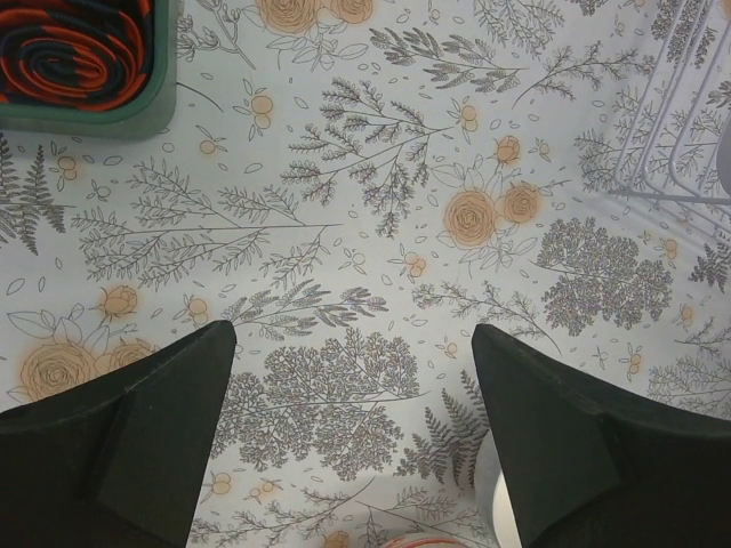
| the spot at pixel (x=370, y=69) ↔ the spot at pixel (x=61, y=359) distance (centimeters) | 26.2 |
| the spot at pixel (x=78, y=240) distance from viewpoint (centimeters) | 26.0 |
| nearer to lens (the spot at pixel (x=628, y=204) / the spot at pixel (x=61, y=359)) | spot at pixel (x=61, y=359) |
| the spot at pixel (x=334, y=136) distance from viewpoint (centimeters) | 28.8 |
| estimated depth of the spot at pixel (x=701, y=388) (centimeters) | 37.9 |
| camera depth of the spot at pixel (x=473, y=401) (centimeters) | 32.9 |
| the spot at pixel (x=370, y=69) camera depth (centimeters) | 28.9 |
